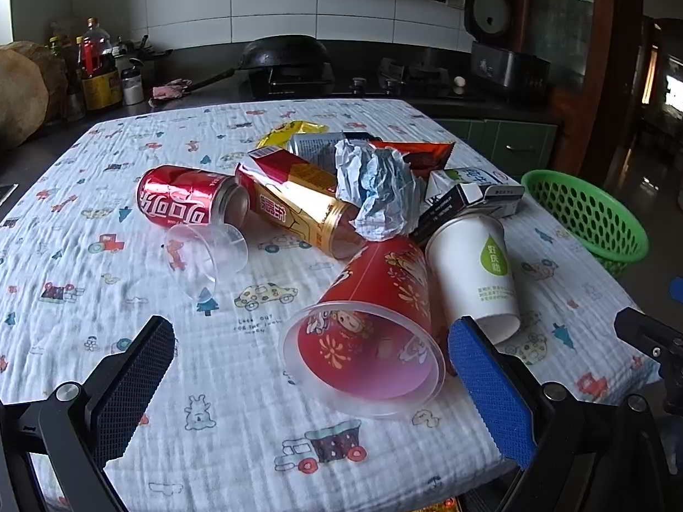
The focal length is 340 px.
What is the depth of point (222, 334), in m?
0.241
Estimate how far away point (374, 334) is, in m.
0.240
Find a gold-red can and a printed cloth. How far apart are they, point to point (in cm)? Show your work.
Gold-red can: pixel (297, 204), depth: about 29.6 cm
Printed cloth: pixel (48, 308), depth: about 24.2 cm
Difference across the image: about 25.3 cm
Depth difference = 29.6 - 24.2 = 5.4 cm
Distance = sqrt(difference across the image^2 + depth difference^2) = sqrt(25.3^2 + 5.4^2) = 25.9 cm
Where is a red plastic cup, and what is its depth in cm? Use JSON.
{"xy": [369, 336], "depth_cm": 23.9}
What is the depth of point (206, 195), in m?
0.295
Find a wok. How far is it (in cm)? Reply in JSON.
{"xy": [283, 55], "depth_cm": 95.1}
